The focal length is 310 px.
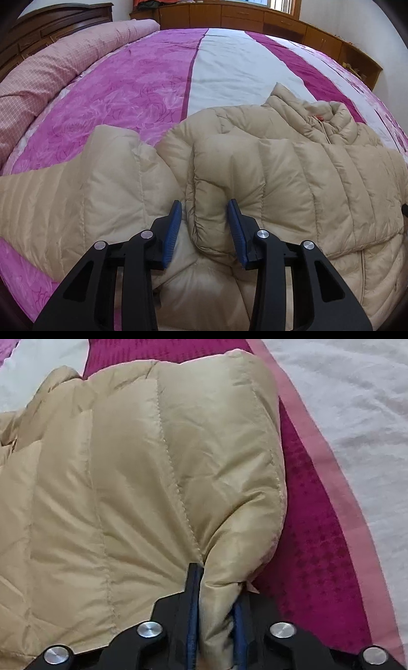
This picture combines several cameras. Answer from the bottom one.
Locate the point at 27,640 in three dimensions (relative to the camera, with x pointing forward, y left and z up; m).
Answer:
(0.120, 0.088, -0.067)

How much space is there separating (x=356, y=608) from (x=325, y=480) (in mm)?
67

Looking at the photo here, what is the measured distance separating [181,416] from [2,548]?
5.04 inches

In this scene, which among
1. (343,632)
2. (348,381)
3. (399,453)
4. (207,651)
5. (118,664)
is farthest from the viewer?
(348,381)

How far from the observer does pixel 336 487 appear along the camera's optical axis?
143 mm

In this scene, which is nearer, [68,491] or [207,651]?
[207,651]

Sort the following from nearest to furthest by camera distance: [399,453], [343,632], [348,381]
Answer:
[343,632], [399,453], [348,381]

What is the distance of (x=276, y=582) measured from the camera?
13.3cm

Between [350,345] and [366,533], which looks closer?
[366,533]

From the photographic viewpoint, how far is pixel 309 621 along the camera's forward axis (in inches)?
4.66

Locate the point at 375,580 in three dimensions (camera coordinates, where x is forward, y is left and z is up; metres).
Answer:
(0.115, -0.076, -0.034)

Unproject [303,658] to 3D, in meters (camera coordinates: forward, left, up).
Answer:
(0.065, -0.024, -0.038)

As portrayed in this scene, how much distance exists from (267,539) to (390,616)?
0.070m

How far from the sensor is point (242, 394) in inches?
4.88

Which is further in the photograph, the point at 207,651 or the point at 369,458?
the point at 369,458

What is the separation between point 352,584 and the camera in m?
0.119

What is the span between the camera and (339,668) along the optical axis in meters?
0.066

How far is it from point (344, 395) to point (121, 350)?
0.837ft

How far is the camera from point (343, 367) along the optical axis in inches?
7.02

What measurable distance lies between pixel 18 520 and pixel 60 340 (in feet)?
1.361

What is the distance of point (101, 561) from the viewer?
125mm

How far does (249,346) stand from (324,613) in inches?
8.43

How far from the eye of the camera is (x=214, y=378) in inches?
5.19
